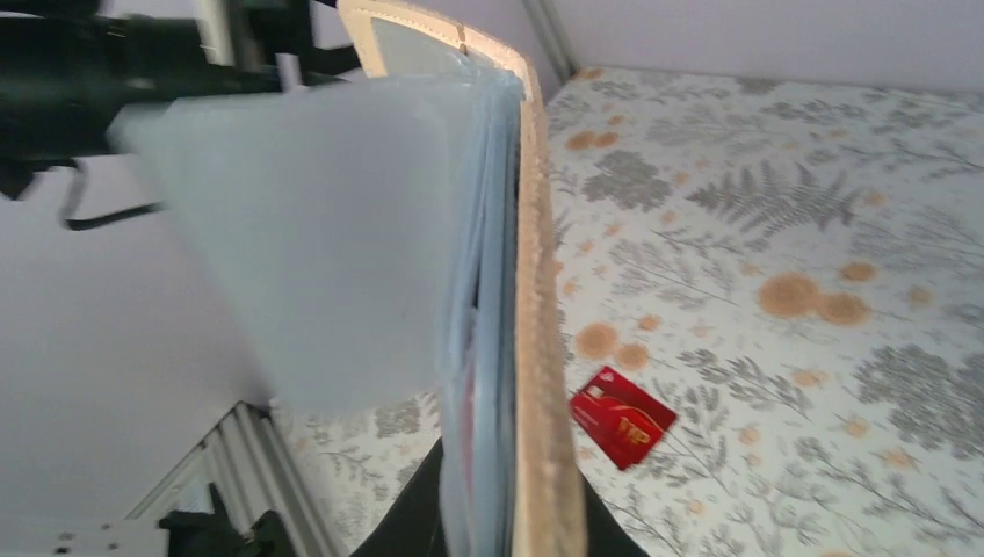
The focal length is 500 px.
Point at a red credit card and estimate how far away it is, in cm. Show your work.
Position in the image: (620, 414)
Edge pixels: (583, 386), (652, 445)
Span in pixels = √((652 − 583)² + (445 − 386)²) = 91 px
Physical span ≈ 8.1 cm
Distance = focal length × physical span / span in pixels = 500 × 8.1 / 91 = 44.5 cm
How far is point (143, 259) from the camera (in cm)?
57.7
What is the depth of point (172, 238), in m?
0.59
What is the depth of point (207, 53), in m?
0.21
